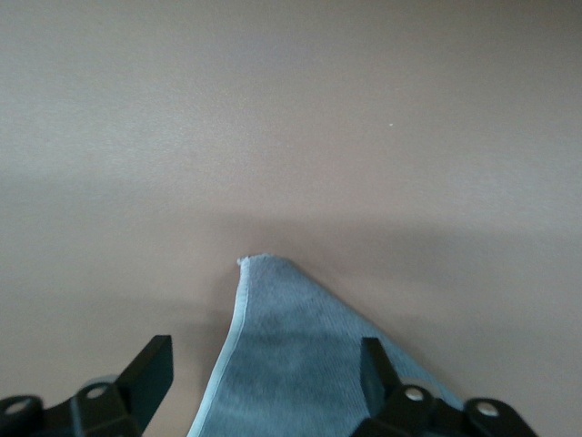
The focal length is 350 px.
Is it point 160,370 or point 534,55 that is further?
point 534,55

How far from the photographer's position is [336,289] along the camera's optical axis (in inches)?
8.05

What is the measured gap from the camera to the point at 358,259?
203 millimetres

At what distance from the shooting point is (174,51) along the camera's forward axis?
0.634ft

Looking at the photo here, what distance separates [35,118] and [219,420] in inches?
8.02

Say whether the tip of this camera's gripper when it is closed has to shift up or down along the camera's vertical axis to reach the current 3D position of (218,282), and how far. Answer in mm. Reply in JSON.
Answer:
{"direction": "up", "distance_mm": 23}

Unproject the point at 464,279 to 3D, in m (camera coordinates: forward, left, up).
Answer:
(0.205, -0.100, -0.035)

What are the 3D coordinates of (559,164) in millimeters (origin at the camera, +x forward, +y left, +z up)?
(200, -153, 32)

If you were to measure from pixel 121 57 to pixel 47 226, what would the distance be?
0.104 m

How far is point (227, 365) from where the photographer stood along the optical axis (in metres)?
0.206

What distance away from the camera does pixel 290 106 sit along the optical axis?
0.196m

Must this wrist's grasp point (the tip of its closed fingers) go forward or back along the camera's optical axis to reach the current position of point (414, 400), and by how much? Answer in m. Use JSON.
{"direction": "back", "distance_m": 0.060}

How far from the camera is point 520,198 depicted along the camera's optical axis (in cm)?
20.2

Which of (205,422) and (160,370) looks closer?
(160,370)

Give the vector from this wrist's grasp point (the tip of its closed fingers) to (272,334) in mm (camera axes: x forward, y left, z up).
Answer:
(39, 1, -6)

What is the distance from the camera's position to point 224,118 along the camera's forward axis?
19.6cm

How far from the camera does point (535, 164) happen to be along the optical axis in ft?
0.657

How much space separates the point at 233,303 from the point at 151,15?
167mm

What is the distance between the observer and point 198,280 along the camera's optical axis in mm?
203

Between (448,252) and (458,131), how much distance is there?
0.227ft

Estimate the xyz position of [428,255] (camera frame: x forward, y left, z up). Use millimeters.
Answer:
(203, -78, -21)

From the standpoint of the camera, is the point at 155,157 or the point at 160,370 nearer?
the point at 160,370

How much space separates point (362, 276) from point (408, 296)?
0.030 metres

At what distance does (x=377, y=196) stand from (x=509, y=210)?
0.254 ft

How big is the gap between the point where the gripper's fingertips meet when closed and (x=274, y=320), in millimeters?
38
